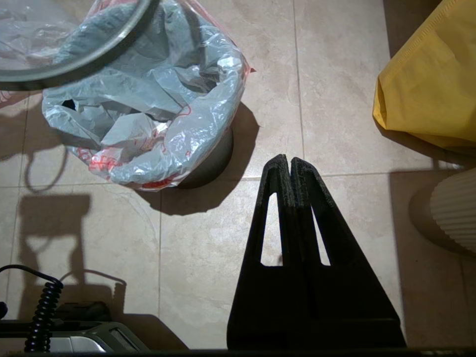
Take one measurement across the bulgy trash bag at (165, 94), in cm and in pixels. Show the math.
Real size ≈ 25.6 cm
Opposite edges: (81, 159), (233, 43)
Apparent size = √((233 - 81)² + (159 - 43)²) = 191 px
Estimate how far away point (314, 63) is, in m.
0.716
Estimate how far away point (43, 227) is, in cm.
65.9
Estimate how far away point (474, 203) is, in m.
0.467
